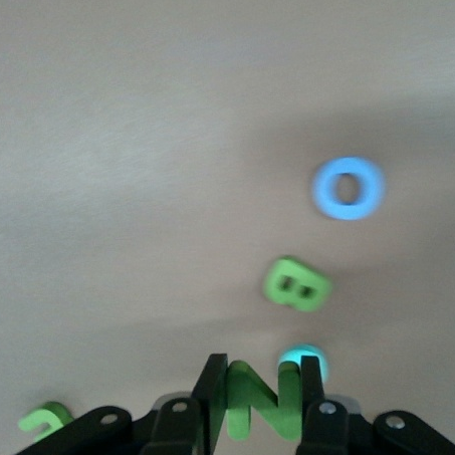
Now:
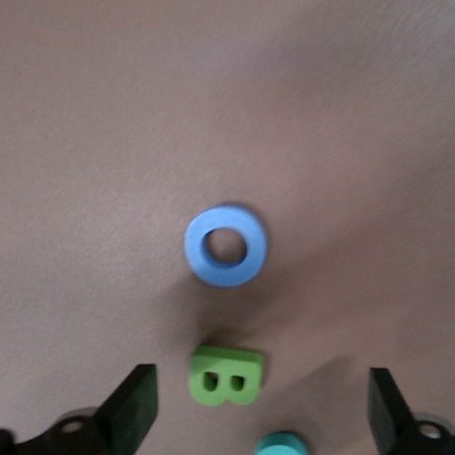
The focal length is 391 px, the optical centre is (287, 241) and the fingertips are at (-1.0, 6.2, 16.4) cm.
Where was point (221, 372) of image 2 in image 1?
[298, 279]
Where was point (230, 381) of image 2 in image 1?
[300, 289]
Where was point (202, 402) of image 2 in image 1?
[270, 298]
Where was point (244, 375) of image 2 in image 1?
[316, 288]
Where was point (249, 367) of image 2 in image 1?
[323, 283]
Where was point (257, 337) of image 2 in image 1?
[336, 265]
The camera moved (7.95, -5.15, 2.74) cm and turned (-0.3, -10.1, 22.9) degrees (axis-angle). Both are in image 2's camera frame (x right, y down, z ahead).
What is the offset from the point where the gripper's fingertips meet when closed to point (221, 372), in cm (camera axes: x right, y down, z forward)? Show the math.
Same point in image 1: (298, 279)
Lens distortion: small
Without the rotation = (298, 279) rotated by (0.3, 10.1, -22.9) degrees = (380, 257)
Parallax in x = 380 - 221 = 159 px
Pixels from centre = 380 - 287 = 93 px
Depth = (focal length * move right - pixels from centre * move ahead) / parallax = (391 * 7.95 - 93 * 2.74) / 159 = (3108.45 - 254.82) / 159 = 2853.63 / 159 = 17.9 cm
Right of the camera = (x - centre x) * depth / focal length = (221 - 287) * 17.9 / 391 = -3.0 cm
Down from the camera = (y - centre y) * depth / focal length = (372 - 241) * 17.9 / 391 = 6.0 cm
Offset = (right, down, depth) - fingertips = (-3.0, 6.0, 17.9) - (-1.0, 6.2, 16.4) = (-2.0, -0.2, 1.5) cm
Would closing now pinch that exact spot? no
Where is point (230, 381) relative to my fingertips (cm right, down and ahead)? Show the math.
Same point in image 1: (300, 289)
Lens distortion: small
Without the rotation = (300, 289) rotated by (0.3, 10.1, -22.9) degrees = (386, 265)
Parallax in x = 386 - 230 = 156 px
Pixels from centre = 386 - 287 = 99 px
Depth = (focal length * move right - pixels from centre * move ahead) / parallax = (391 * 7.95 - 99 * 2.74) / 156 = (3108.45 - 271.26) / 156 = 2837.19 / 156 = 18.2 cm
Right of the camera = (x - centre x) * depth / focal length = (230 - 287) * 18.2 / 391 = -2.7 cm
Down from the camera = (y - centre y) * depth / focal length = (381 - 241) * 18.2 / 391 = 6.5 cm
Offset = (right, down, depth) - fingertips = (-2.7, 6.5, 18.2) - (-1.0, 6.2, 16.4) = (-1.7, 0.3, 1.8) cm
Would closing now pinch that exact spot? no
